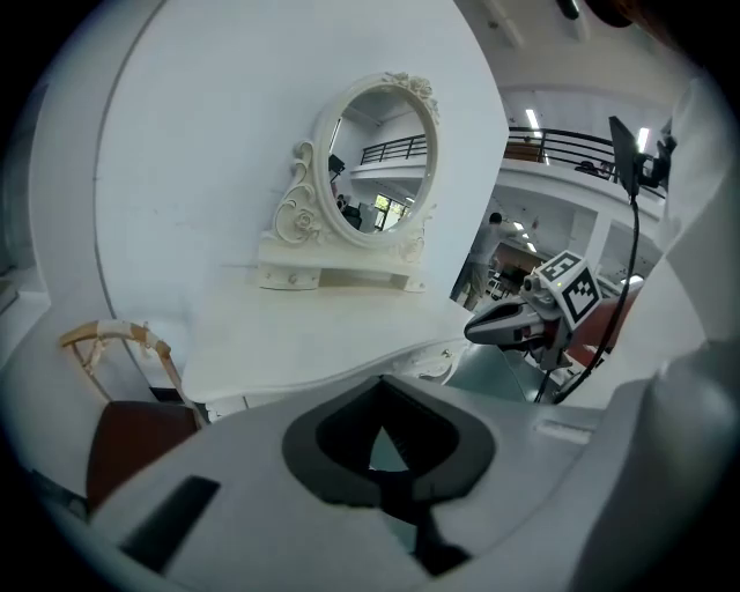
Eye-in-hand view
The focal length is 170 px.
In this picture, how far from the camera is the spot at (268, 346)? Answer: Maybe 290 millimeters.
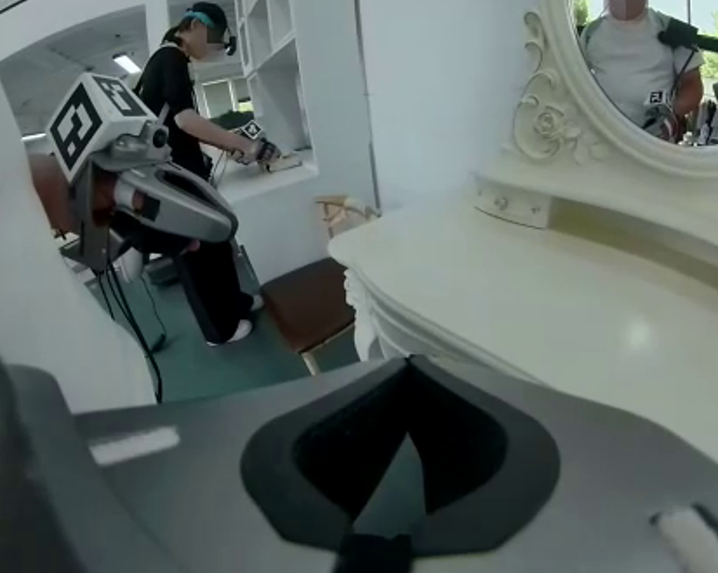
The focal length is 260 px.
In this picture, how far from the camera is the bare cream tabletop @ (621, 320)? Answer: Maybe 240 millimeters.
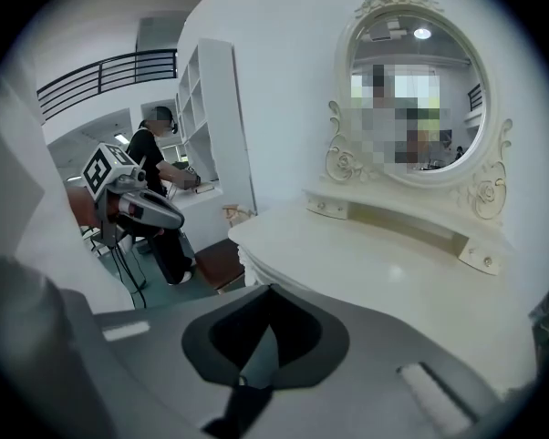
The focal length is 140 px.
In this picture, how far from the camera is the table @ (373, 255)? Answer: Maybe 312 millimeters.
